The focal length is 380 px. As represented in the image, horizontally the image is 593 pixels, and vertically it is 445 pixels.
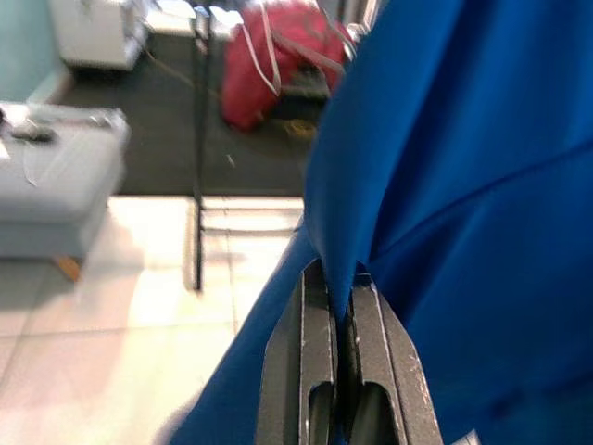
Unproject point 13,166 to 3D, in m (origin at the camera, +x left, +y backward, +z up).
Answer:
(0.673, -0.877, 0.129)

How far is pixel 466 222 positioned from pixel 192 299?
109.1 centimetres

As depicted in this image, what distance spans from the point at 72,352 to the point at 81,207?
14.35 inches

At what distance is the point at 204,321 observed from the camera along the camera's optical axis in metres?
1.059

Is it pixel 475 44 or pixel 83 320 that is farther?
pixel 83 320

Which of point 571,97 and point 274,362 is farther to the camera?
point 571,97

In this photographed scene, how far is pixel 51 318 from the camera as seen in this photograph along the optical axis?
97.3 cm

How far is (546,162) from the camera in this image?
105mm

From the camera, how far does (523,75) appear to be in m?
0.097

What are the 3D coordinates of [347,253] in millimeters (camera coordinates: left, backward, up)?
(-10, -83, -7)

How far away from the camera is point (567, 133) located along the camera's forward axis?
0.103 m

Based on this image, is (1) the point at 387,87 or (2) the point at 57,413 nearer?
(1) the point at 387,87

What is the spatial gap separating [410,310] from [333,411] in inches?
2.10

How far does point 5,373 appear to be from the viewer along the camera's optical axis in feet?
2.839

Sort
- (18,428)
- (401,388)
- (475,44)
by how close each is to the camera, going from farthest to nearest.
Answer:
(18,428)
(475,44)
(401,388)

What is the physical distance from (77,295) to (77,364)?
21.0cm

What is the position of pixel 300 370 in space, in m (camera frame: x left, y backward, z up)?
(0.000, -0.066, -0.026)

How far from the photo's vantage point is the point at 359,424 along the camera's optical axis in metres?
0.067

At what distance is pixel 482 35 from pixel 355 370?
3.20 inches

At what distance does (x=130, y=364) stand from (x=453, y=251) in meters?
1.003

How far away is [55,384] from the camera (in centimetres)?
86.5

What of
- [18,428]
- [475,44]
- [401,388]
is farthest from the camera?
[18,428]

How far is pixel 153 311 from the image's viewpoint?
1.055m
